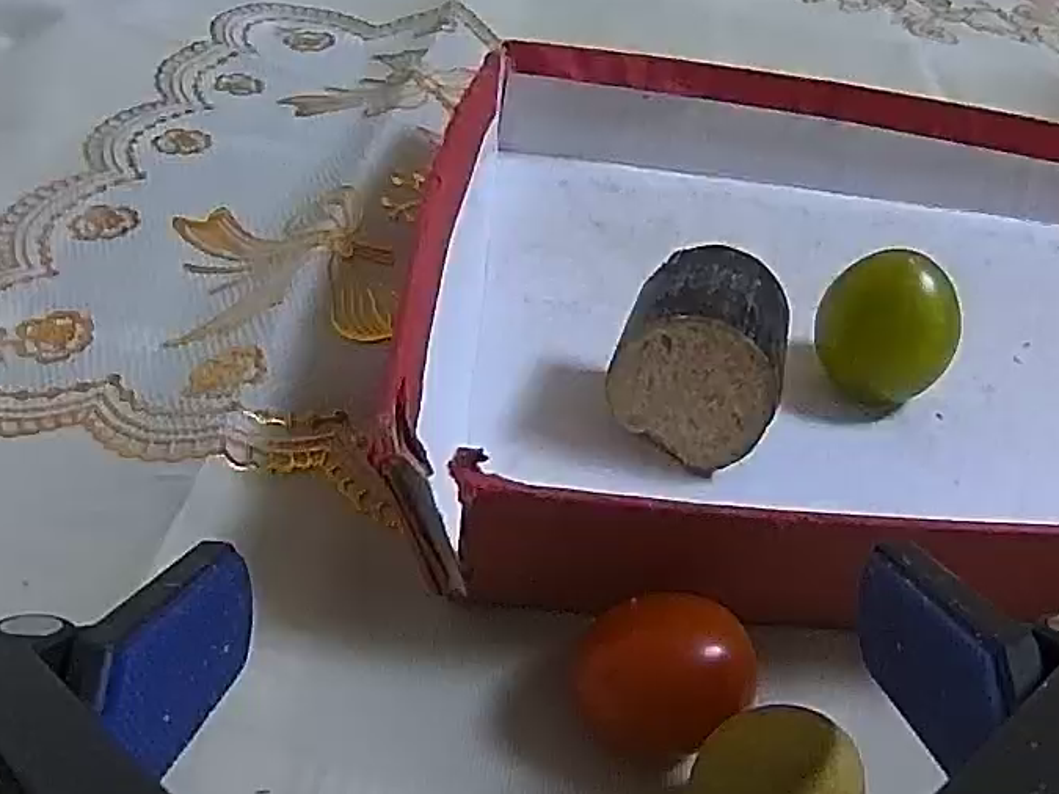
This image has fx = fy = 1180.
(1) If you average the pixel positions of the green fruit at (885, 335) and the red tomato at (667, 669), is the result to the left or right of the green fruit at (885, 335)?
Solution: left
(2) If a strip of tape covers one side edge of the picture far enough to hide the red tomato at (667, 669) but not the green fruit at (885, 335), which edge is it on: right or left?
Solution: left
